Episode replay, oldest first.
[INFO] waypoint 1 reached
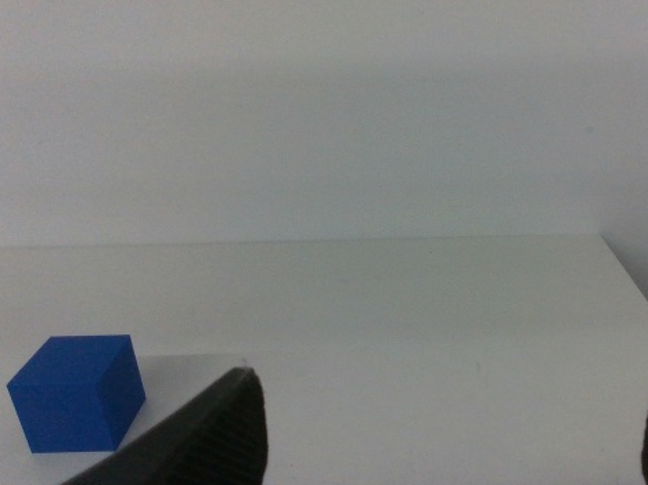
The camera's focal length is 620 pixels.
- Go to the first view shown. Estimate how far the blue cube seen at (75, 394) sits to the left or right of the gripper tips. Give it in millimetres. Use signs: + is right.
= -200
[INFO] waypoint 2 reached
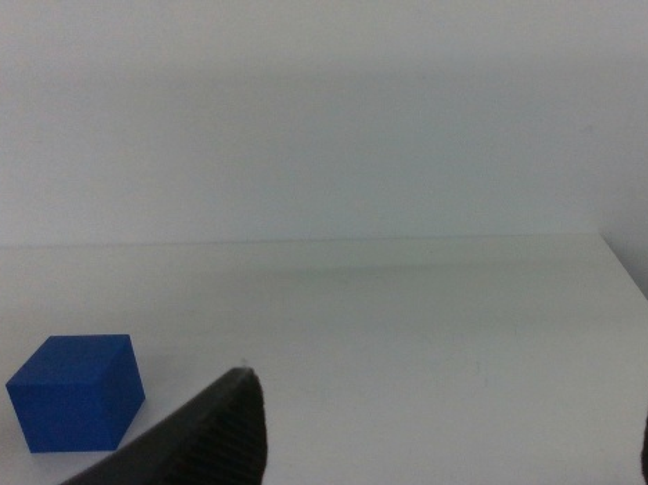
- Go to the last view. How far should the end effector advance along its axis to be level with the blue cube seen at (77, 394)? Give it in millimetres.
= 200
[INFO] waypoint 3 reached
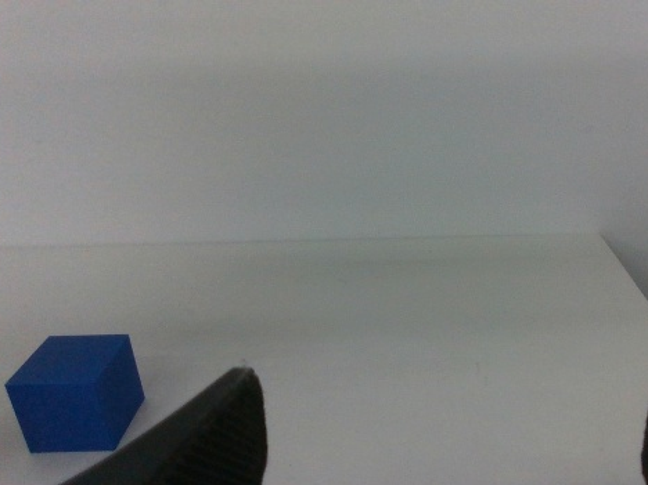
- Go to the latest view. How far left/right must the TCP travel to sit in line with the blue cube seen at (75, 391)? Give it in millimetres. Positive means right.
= -200
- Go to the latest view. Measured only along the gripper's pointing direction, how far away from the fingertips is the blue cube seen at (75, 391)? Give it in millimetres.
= 201
